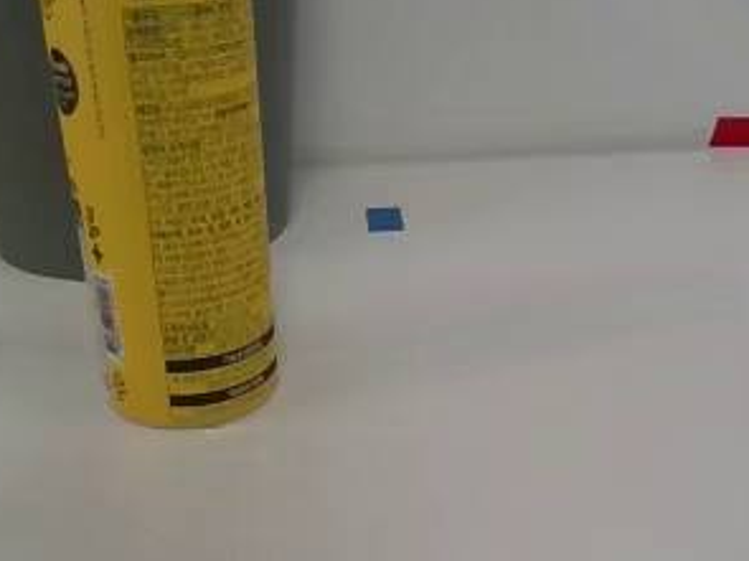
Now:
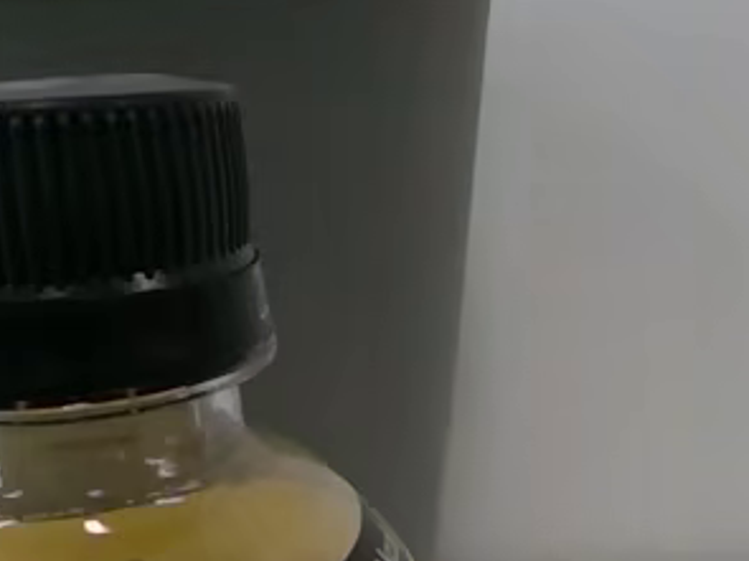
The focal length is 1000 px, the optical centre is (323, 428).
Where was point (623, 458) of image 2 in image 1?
[425, 78]
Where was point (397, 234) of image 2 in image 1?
out of view
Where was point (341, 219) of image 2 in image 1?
out of view
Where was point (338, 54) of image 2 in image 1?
out of view
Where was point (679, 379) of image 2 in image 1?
[458, 19]
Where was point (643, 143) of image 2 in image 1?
out of view
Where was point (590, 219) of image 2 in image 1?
out of view
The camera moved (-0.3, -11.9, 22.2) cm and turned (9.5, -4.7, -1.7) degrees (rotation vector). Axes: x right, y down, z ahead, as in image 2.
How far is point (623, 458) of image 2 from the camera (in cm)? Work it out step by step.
Match in image 1: (425, 78)
Lens distortion: small
Without the rotation = (425, 78) rotated by (-9.5, 4.7, 1.7) degrees = (510, 257)
Parallax in y = 257 - 458 = -201 px
Pixels from centre = 257 - 428 = -171 px
Depth = (focal length * move down - pixels from centre * move ahead) / parallax = (1000 * (-11.9) - (-171) * 22.2) / (-201) = (-11900 - (-3796.2)) / (-201) = -8103.8 / (-201) = 40.3 cm
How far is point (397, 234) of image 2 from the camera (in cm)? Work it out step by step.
Match in image 1: out of view, so can't triangulate
Estimated depth ≈ 22.0 cm
